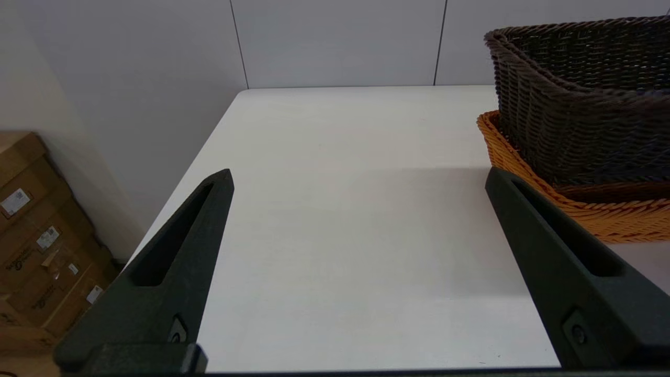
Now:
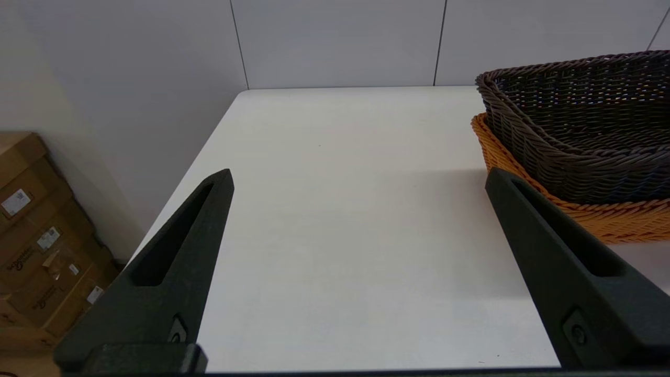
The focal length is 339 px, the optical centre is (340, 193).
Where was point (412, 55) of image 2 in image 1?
[412, 54]
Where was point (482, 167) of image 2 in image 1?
[487, 165]
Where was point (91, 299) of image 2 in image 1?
[90, 299]
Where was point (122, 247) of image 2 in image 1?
[122, 247]
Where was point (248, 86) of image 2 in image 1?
[248, 85]
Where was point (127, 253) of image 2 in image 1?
[127, 253]
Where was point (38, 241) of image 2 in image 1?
[38, 240]
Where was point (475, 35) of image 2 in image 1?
[475, 34]
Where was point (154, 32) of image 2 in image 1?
[153, 31]
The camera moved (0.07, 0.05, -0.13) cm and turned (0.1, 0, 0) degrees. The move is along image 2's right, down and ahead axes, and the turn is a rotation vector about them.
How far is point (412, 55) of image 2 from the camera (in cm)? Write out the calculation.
In image 1: (412, 54)
Lens distortion: small
Without the rotation = (412, 54) rotated by (-0.1, 0, 0) degrees = (412, 55)
Parallax in x = 412 − 412 = 0 px, too small to triangulate
Depth by eye ≈ 67.4 cm
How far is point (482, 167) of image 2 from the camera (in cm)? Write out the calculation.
In image 1: (487, 165)
Lens distortion: small
Without the rotation = (487, 165) rotated by (-0.1, 0, 0) degrees = (487, 166)
Parallax in x = 487 − 482 = 5 px, too small to triangulate
Depth by eye ≈ 49.1 cm
